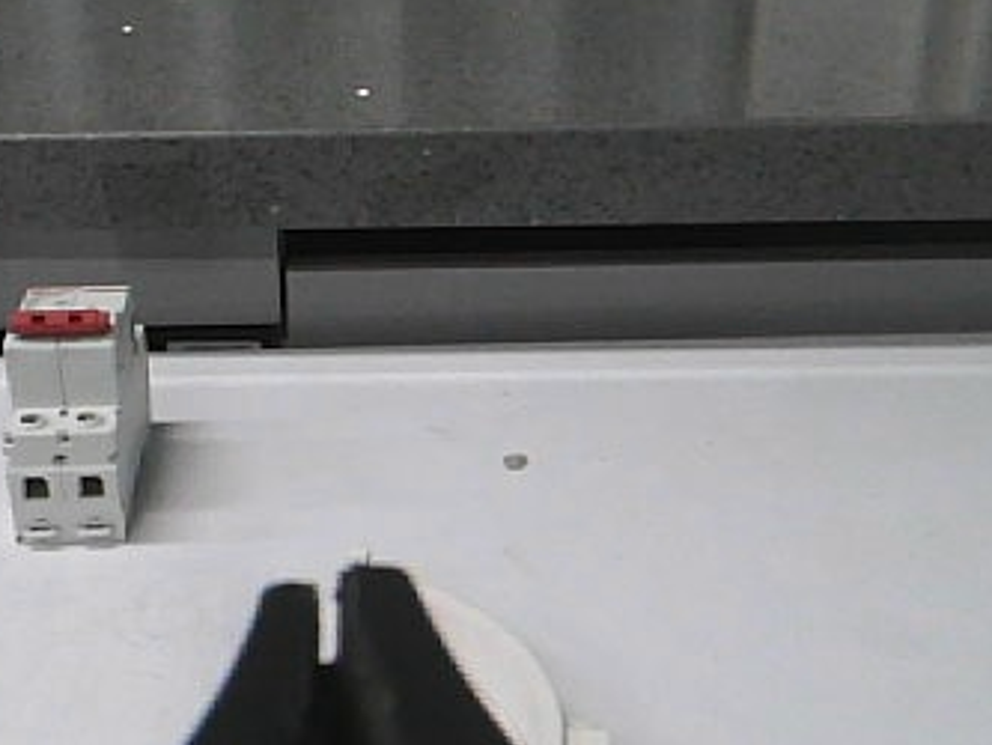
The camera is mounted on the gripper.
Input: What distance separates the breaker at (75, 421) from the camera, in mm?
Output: 459 mm.
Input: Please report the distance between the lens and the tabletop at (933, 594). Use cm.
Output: 44.0 cm.
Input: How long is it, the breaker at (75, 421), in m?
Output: 0.083 m.
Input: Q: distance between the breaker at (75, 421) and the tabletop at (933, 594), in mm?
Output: 265 mm.
